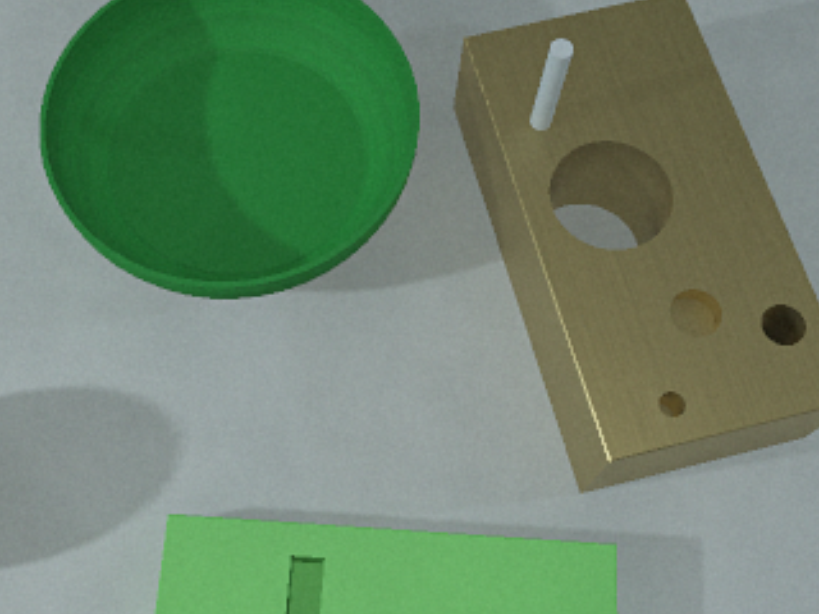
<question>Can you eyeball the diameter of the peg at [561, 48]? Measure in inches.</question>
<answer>0.3 inches</answer>
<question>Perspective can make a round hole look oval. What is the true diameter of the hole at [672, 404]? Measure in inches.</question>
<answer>0.3 inches</answer>
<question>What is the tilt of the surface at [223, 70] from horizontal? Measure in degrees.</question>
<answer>0 degrees</answer>
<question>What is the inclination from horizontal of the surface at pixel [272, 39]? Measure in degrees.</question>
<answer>38 degrees</answer>
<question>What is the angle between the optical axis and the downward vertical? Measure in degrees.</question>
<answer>23 degrees</answer>
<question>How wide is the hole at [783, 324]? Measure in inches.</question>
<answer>0.5 inches</answer>
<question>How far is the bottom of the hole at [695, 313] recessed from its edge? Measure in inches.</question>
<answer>0.3 inches</answer>
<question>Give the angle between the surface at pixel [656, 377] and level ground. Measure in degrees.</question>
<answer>1 degree</answer>
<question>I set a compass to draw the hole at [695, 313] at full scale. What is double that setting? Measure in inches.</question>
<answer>0.6 inches</answer>
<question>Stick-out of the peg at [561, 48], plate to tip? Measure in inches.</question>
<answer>1.6 inches</answer>
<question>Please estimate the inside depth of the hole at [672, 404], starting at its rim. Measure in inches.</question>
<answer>0.5 inches</answer>
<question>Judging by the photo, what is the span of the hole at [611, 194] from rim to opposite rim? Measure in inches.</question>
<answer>1.6 inches</answer>
